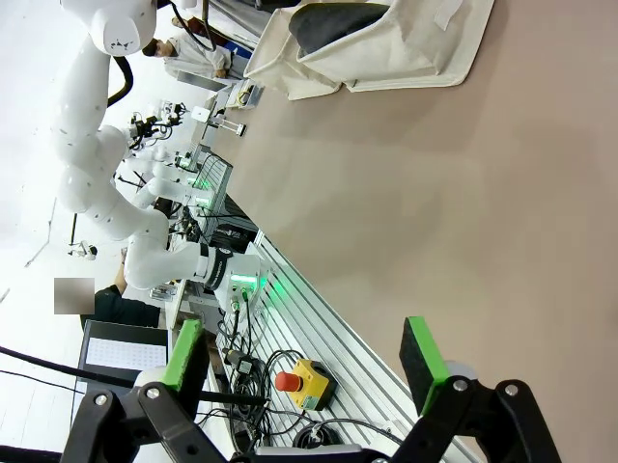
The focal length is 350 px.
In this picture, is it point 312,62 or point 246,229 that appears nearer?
point 312,62

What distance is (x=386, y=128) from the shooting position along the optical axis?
470 millimetres

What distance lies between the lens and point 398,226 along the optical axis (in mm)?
401

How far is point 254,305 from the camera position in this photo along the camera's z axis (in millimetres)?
1025

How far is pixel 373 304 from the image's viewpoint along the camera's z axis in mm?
402

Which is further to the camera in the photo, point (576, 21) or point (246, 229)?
point (246, 229)

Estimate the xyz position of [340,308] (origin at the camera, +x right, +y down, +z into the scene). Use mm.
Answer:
(40, 90, 453)

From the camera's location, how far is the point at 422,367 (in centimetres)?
10.9

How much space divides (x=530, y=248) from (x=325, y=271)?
11.87 inches

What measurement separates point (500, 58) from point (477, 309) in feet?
0.896

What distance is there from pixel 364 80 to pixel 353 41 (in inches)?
5.58

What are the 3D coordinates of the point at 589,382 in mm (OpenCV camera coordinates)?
(199, 102, 177)

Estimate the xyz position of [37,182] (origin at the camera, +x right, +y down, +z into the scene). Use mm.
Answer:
(-3874, -802, 3873)

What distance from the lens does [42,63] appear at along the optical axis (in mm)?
3427

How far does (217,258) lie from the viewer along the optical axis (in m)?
0.999

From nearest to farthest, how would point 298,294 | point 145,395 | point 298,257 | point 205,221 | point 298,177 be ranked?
point 145,395 < point 298,257 < point 298,177 < point 298,294 < point 205,221

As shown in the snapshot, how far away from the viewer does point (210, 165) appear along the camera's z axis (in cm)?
247.7

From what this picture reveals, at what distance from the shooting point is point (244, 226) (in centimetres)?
215.6

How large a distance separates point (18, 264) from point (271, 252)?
434.2 cm

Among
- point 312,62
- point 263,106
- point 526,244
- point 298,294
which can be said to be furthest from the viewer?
point 263,106

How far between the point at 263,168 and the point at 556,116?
706 millimetres

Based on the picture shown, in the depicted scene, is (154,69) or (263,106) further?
(154,69)

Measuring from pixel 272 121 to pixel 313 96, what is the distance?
0.715 feet
